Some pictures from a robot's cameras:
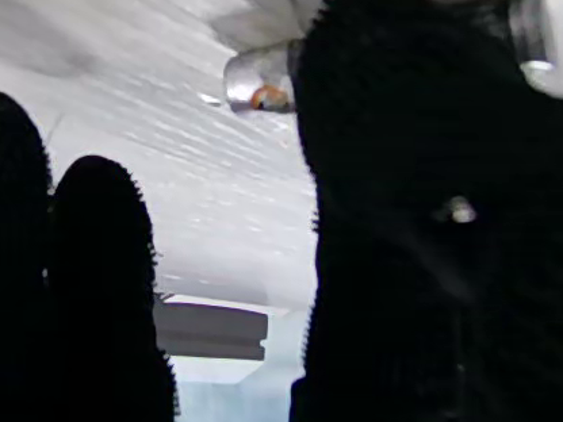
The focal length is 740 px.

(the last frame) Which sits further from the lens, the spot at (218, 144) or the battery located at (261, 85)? spot at (218, 144)
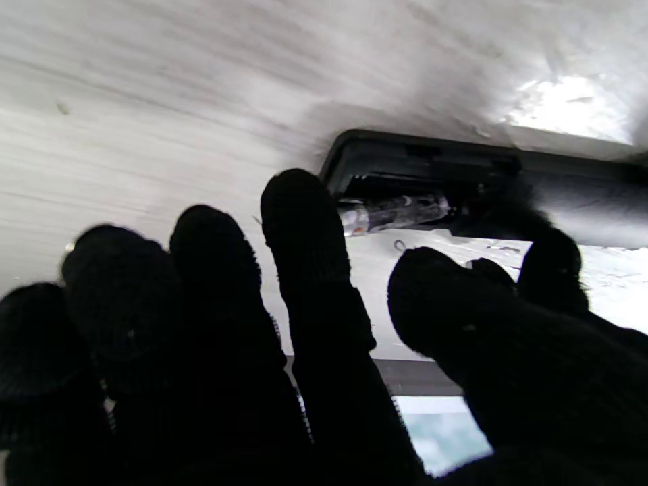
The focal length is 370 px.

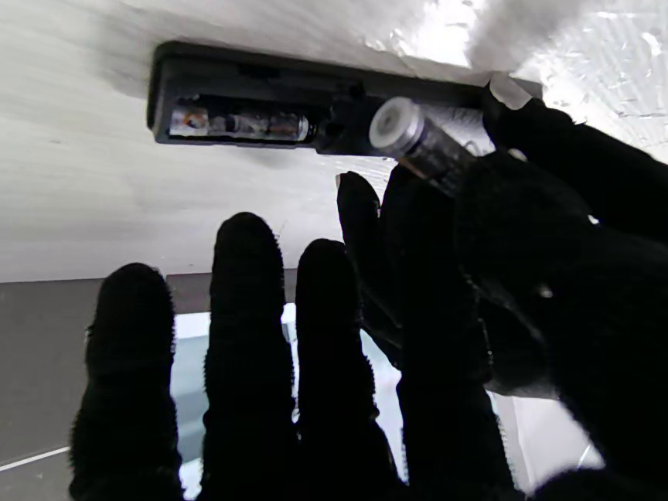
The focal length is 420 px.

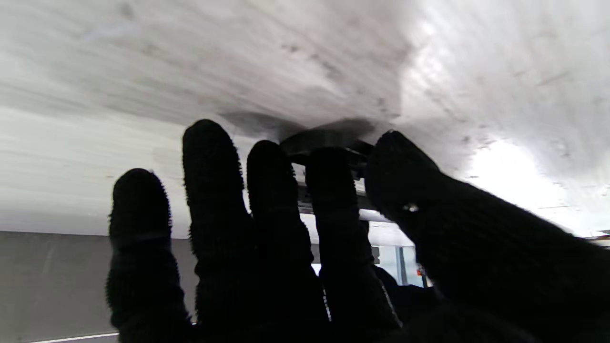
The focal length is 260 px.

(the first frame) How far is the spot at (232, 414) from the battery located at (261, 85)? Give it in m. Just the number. 0.687
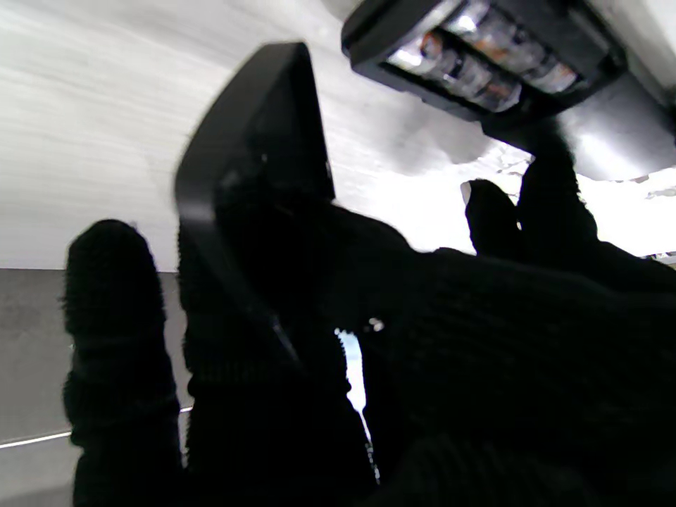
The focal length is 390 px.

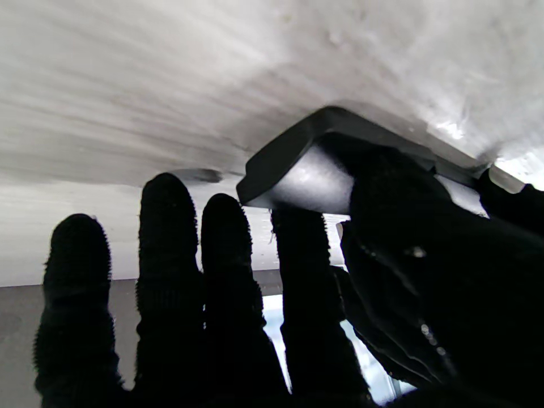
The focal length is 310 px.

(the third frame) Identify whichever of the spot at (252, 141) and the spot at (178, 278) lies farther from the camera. spot at (178, 278)
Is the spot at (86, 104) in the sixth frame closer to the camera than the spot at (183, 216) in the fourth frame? yes
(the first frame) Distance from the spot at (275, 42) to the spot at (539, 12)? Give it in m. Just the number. 0.035
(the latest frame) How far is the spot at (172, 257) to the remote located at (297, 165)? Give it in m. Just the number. 0.042
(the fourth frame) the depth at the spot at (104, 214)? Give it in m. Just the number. 0.246
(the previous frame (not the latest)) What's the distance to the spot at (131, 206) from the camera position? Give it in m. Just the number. 0.186
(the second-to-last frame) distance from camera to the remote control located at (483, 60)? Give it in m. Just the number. 0.084
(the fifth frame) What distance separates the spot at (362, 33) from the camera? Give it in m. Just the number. 0.078
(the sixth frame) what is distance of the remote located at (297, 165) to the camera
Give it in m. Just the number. 0.079
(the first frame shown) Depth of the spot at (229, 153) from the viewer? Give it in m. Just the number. 0.175
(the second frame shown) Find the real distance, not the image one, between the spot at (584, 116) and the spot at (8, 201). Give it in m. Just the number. 0.189
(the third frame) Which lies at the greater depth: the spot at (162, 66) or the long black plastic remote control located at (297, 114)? long black plastic remote control located at (297, 114)
